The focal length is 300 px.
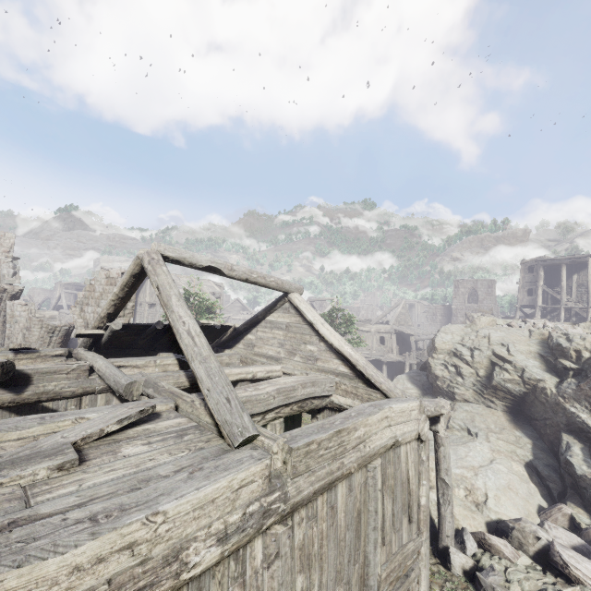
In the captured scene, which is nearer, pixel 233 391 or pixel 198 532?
pixel 198 532

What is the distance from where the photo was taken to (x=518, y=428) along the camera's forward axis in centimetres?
1268

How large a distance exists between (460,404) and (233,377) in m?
12.3

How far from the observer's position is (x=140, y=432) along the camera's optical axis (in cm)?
419

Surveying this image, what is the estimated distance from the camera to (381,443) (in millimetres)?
5469

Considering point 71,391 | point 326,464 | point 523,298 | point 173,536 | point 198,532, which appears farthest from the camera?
point 523,298

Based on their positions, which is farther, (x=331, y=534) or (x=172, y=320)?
(x=172, y=320)

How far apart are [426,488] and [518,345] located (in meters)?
10.3

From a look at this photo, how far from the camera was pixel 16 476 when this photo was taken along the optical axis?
284 cm

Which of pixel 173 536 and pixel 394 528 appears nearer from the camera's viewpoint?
pixel 173 536

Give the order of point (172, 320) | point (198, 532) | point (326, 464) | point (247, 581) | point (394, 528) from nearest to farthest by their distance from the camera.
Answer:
point (198, 532) < point (247, 581) < point (326, 464) < point (172, 320) < point (394, 528)

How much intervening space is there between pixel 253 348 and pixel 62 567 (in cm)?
898

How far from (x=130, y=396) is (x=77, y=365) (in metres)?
2.28

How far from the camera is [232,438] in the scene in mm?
3918

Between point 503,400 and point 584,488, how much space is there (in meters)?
4.73

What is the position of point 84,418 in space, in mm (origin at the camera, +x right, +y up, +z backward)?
(-3035, -1773, -4250)

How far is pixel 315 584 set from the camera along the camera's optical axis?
4.07 meters

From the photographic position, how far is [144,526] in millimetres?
2502

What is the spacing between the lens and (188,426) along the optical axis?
14.9 feet

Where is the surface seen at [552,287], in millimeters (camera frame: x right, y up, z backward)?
(30733, 938, -35312)

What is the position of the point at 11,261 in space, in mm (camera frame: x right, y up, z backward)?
(-17327, 2057, -18031)

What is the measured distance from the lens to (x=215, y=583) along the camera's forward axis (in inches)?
119

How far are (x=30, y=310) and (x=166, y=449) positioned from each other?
18080 mm
